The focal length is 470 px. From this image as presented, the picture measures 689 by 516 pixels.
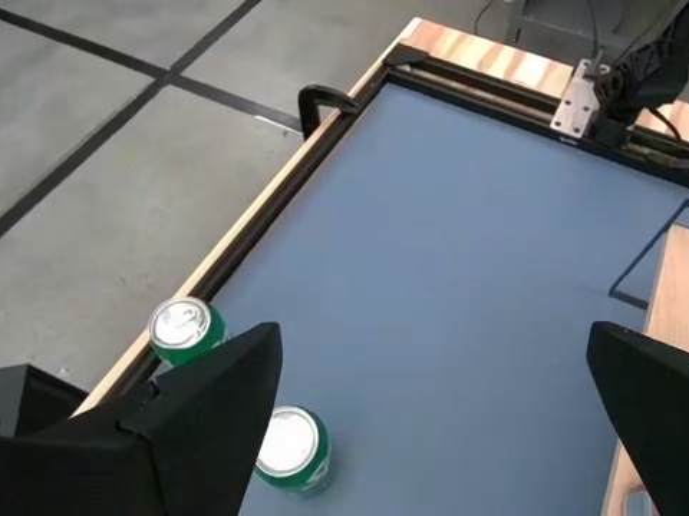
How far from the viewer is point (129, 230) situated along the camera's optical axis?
171.4 cm

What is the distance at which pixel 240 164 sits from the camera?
184.6 centimetres

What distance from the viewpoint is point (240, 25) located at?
2.37 meters

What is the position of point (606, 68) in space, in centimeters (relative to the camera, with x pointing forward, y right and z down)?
(67.7, 40.6, -29.5)

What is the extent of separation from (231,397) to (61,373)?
162.1cm

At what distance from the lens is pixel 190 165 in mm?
1860

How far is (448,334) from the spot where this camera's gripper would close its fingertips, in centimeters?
46.2

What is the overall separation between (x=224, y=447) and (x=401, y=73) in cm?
76.7

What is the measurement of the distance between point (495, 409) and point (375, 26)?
89.32 inches

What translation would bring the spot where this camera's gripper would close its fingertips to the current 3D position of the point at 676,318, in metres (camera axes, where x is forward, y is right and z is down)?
(0.267, 0.269, 0.034)

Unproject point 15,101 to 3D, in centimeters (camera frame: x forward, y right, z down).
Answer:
(211.0, -138.6, -66.6)

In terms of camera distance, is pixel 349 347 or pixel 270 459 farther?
pixel 349 347

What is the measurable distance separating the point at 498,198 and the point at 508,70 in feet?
0.86

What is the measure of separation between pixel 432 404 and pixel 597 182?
41.4cm

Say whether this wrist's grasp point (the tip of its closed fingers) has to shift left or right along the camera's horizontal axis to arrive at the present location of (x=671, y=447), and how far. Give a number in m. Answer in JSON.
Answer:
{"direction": "right", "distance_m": 0.034}

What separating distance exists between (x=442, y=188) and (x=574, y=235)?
19.4cm

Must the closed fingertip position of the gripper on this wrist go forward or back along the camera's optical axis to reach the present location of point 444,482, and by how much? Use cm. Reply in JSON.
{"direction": "forward", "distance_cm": 36.7}

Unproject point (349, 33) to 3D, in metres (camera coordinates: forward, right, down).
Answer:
(2.302, 0.030, -1.110)

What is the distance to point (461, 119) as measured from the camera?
0.72 meters

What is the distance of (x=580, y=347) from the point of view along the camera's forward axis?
20.84 inches

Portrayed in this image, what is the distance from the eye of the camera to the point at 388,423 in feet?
1.67

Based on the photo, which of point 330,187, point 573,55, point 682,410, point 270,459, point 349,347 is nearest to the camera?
point 682,410

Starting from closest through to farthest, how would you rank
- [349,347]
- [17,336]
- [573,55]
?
[349,347]
[17,336]
[573,55]

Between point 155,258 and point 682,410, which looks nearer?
point 682,410

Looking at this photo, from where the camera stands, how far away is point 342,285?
0.59 meters

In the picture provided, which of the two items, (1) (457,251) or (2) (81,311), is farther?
(2) (81,311)

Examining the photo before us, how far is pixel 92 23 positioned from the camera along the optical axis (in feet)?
7.91
